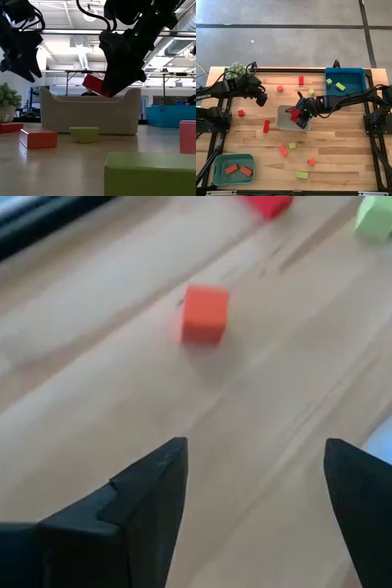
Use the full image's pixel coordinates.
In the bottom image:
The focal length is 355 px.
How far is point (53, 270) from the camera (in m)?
0.265
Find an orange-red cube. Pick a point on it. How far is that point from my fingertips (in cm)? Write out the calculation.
Where the fingertips would meet: at (263, 456), depth ≈ 11.0 cm
Orange-red cube: at (204, 312), depth ≈ 24.0 cm
Forward = object depth − fingertip depth = 24.0 − 11.0 = 13.0 cm
Right of the fingertips ≈ -2.8 cm
Down from the fingertips ≈ -7.5 cm
Total distance = √(forward² + right² + down²) = √(13.0² + (-2.8)² + (-7.5)²) = 15.3 cm
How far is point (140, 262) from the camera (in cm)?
28.0
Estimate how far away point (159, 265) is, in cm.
28.2
